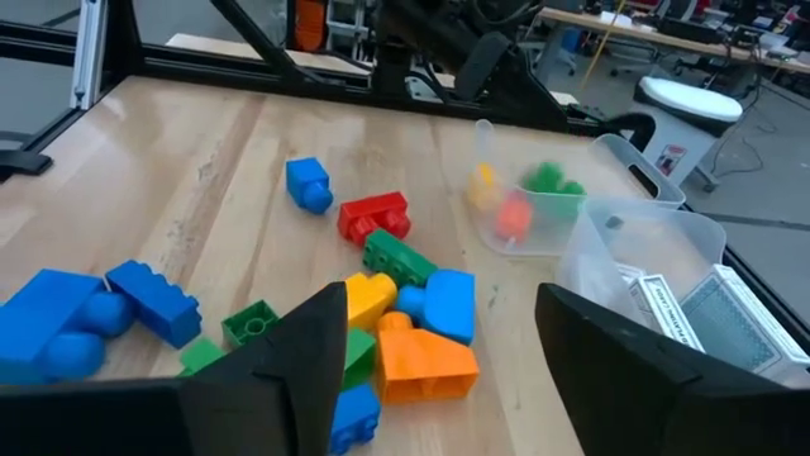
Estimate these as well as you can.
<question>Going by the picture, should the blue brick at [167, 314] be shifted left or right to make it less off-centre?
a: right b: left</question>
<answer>a</answer>
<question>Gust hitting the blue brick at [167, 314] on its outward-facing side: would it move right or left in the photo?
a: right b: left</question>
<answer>a</answer>
